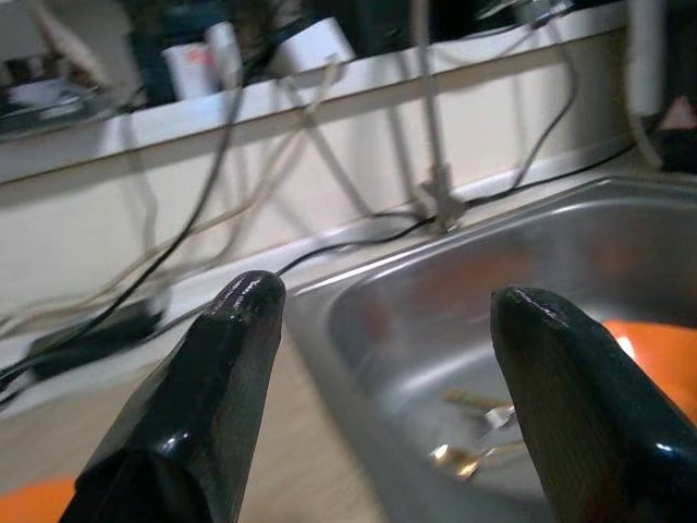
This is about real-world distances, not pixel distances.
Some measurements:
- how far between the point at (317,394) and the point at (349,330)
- It's about 15.9 cm.
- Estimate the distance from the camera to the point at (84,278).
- The point at (84,278) sits about 51.4 cm away.
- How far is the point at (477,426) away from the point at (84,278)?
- Approximately 49.0 cm.
